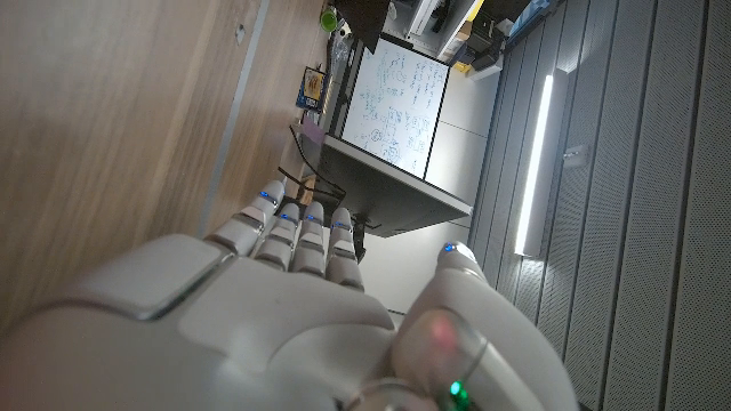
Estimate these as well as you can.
The camera sees the surface at (444, 47) at a depth of 2.17 metres.
Along the camera's viewing axis, the surface at (98, 192) is 0.13 metres out.
Relative to the camera, the surface at (107, 37) sits at a depth of 0.11 metres.
The vector from the surface at (107, 37) to the surface at (91, 178) has a length of 0.06 metres.
The estimated depth of the surface at (347, 115) from the camera is 2.07 metres.
The surface at (347, 115) and the surface at (514, 271) sit about 1.68 metres from each other.
The distance from the surface at (98, 192) to the surface at (583, 153) is 2.10 metres.
The camera sees the surface at (583, 153) at a depth of 1.56 metres.
